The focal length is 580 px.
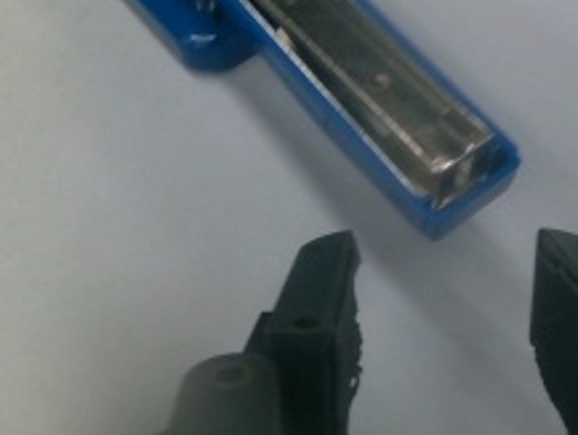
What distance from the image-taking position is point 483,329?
0.128 metres

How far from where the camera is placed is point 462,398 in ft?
0.404

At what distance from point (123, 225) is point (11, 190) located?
0.032 meters

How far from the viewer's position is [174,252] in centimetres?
15.0

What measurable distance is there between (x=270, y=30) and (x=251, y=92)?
0.034m

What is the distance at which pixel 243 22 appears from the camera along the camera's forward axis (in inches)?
5.38

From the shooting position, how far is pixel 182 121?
164mm

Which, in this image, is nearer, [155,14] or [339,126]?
[339,126]

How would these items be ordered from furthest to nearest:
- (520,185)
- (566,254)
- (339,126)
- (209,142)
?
(209,142) → (520,185) → (339,126) → (566,254)

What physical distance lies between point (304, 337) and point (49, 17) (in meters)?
0.152

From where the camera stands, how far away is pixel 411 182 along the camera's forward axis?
106 millimetres

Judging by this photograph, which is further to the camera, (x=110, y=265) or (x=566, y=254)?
(x=110, y=265)

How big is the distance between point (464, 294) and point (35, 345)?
0.333ft

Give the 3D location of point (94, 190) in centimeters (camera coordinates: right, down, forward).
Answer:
(-4.9, -0.7, 16.0)

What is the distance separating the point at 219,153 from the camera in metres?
0.158

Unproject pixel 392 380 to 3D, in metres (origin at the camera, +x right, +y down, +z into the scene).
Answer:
(0.024, 0.037, 0.128)

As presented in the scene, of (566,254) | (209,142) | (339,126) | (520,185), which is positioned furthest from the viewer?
(209,142)

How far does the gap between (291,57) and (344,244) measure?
52 millimetres

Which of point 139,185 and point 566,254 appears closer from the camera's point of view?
point 566,254

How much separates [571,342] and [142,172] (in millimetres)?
117

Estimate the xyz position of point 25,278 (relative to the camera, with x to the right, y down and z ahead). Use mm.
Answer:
(-63, 15, 154)

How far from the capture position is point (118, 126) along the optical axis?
16.7 centimetres

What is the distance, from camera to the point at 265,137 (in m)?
0.158
